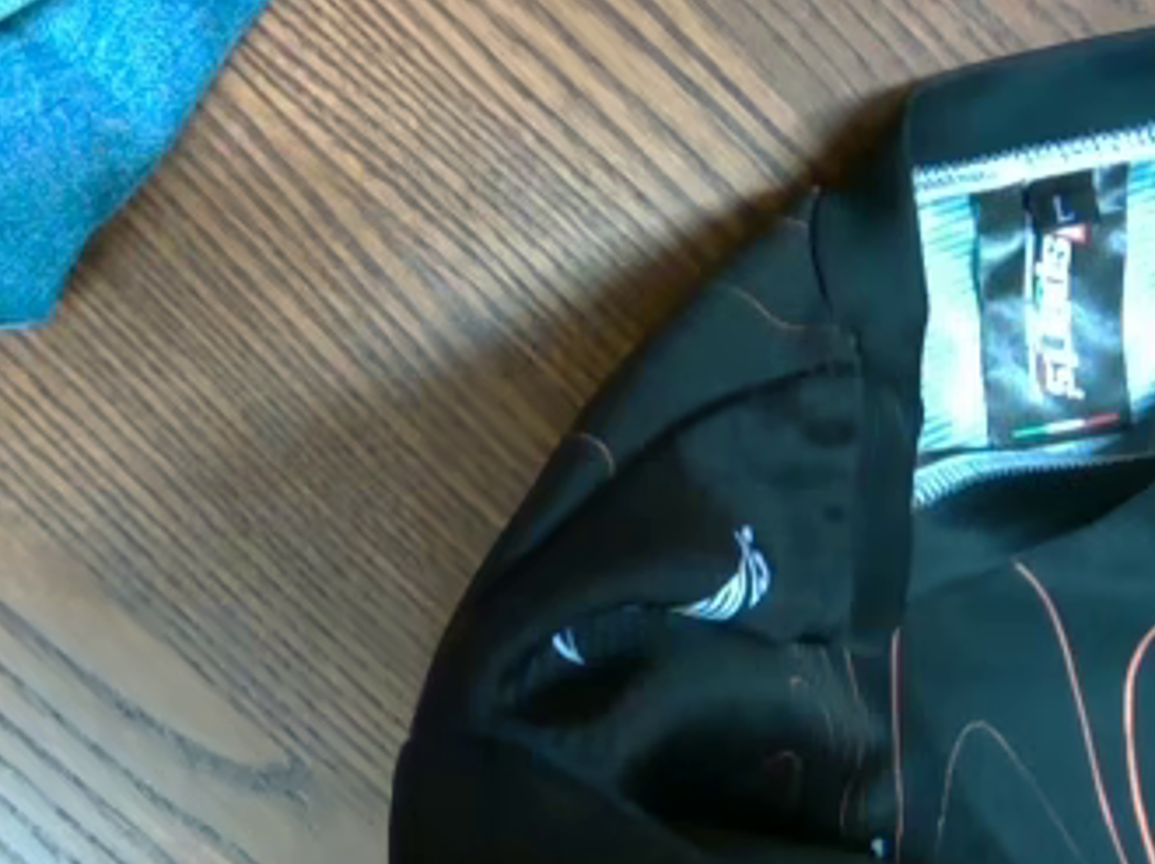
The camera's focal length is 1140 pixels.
1. Should a rope on the black tag at (x=1044, y=225) be pulled rightwards to centre it in the frame?
no
2. Seen through the back of a slide of this image, which side holds the black tag at (x=1044, y=225), right or left?
left
